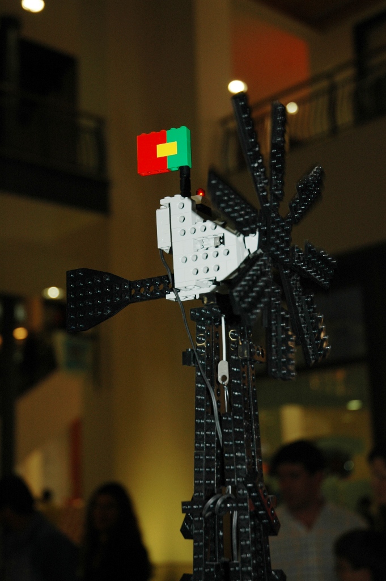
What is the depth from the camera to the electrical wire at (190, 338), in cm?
66.8
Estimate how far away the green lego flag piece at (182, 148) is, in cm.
71.5
